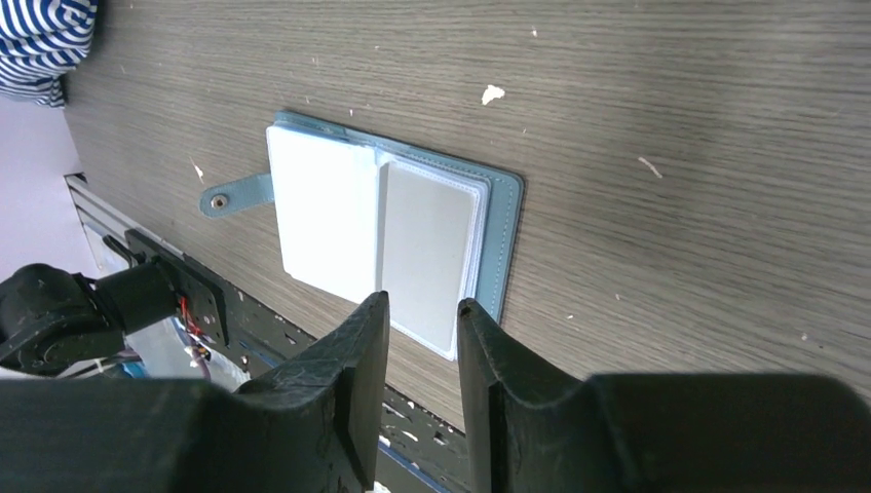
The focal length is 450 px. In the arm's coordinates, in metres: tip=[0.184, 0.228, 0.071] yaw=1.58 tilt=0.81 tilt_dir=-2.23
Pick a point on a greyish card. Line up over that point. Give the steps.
Greyish card: pixel (431, 247)
Going straight down, the gripper lands at: (507, 253)
Error right in the picture ≈ -0.037 m
Error up in the picture ≈ -0.006 m
Picture right, in the arm's axes = (cos(yaw), sin(yaw)) = (cos(1.58), sin(1.58)) = (-0.009, 1.000)
Picture up, in the arm's axes = (-sin(yaw), cos(yaw)) = (-1.000, -0.009)
Move = error right × picture right + error up × picture up = -0.037 × (-0.009, 1.000) + (-0.006) × (-1.000, -0.009) = (0.006, -0.037) m
Target = tip + move = (0.184, 0.228) + (0.006, -0.037) = (0.190, 0.191) m
Length of the move = √(0.006² + (-0.037)²) = 0.037 m
Lined up before the move (within 0.02 m)? 0.037 ≥ 0.02, so no
